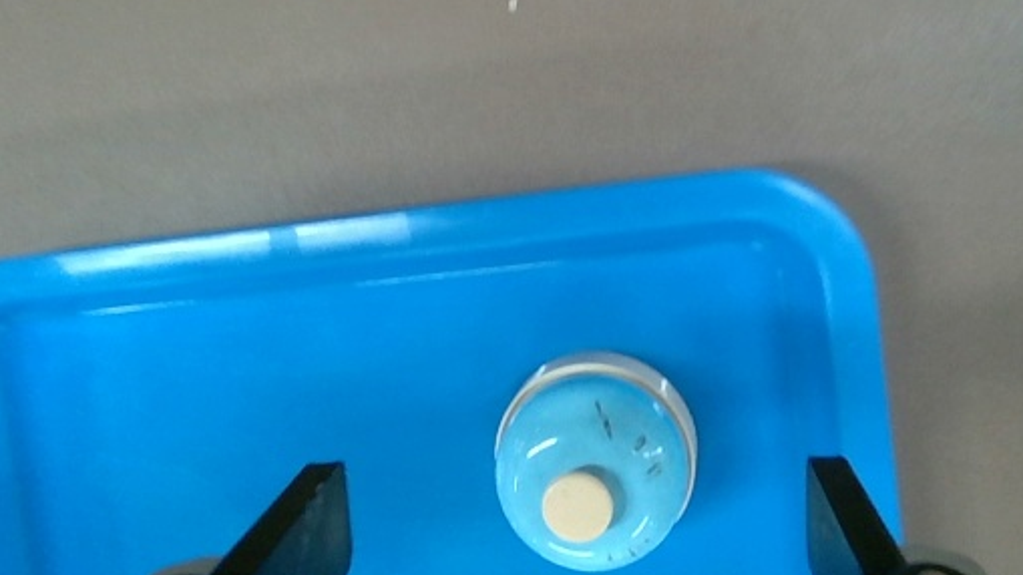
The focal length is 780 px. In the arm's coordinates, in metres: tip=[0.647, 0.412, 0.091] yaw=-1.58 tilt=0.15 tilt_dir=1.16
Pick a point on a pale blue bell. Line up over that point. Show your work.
Pale blue bell: at (595, 463)
Spot straight below the gripper: (624, 372)
Gap right in the picture ≈ -0.006 m
Gap up in the picture ≈ -0.020 m
Picture right, in the arm's axes = (cos(yaw), sin(yaw)) = (cos(-1.58), sin(-1.58)) = (-0.009, -1.000)
Picture up, in the arm's axes = (-sin(yaw), cos(yaw)) = (1.000, -0.009)
Move = gap right * picture right + gap up * picture up = -0.006 * (-0.009, -1.000) + (-0.020) * (1.000, -0.009) = (-0.020, 0.006) m
Target = tip + move = (0.647, 0.412) + (-0.020, 0.006) = (0.627, 0.418) m
Length of the move = sqrt((-0.020)^2 + 0.006^2) = 0.021 m
Already lined up (within 0.02 m)? 0.021 >= 0.02, so no
